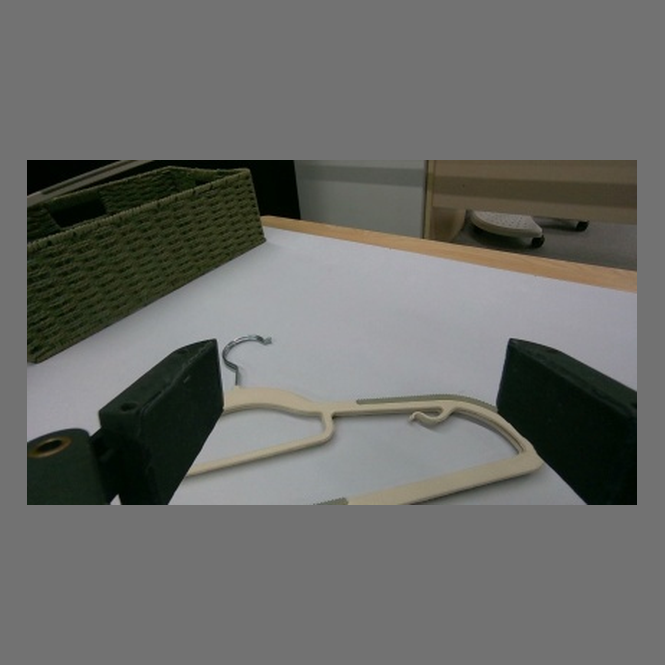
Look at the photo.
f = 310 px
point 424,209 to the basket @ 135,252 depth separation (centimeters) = 105.7
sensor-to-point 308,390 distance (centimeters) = 28.0
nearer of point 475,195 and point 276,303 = point 276,303
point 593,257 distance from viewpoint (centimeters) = 151.4
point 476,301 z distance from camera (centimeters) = 35.3
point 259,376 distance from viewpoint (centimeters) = 30.1
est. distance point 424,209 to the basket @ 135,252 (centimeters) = 134.9
